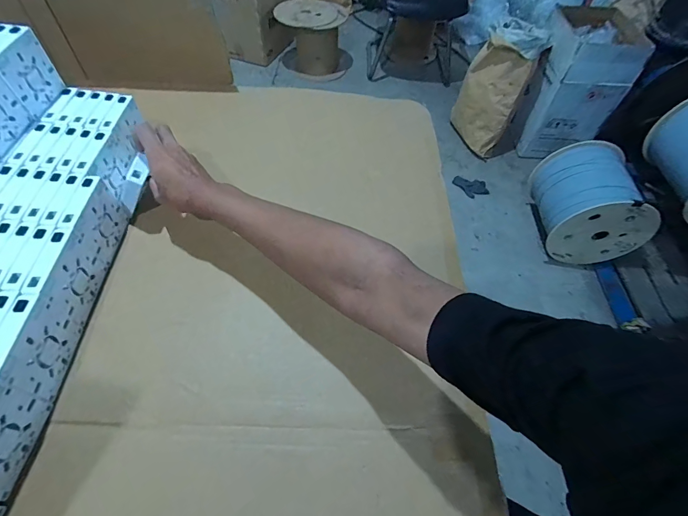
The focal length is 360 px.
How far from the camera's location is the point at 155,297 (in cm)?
45.8

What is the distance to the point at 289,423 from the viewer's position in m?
0.387

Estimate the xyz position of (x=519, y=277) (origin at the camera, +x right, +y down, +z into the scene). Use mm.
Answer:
(663, 73, 1358)

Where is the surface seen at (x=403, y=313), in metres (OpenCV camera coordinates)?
(0.047, 0.044, 0.282)

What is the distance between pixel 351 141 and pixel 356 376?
16.99 inches

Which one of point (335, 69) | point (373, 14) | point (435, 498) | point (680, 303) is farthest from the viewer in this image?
point (373, 14)

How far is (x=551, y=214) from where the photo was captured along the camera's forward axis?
4.519 feet

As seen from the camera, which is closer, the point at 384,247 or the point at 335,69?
the point at 384,247

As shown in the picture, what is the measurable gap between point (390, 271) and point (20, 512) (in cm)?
40.7

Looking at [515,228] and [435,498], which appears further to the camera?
[515,228]

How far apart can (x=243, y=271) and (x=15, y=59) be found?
1.336ft

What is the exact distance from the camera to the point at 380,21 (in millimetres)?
2373

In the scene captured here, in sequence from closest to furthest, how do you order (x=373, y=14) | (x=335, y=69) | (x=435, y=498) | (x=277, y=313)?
(x=435, y=498) < (x=277, y=313) < (x=335, y=69) < (x=373, y=14)

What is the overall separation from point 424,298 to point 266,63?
216.2 centimetres

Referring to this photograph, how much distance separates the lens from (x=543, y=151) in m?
1.702

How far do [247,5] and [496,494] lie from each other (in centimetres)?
223.6

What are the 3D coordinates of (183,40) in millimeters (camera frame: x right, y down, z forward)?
(-304, -411, 680)

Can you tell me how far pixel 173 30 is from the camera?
669 mm

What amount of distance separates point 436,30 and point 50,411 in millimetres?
2380

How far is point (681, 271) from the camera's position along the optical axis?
1.402 m

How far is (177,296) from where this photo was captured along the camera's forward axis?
0.460 metres

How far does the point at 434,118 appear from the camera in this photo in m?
1.790
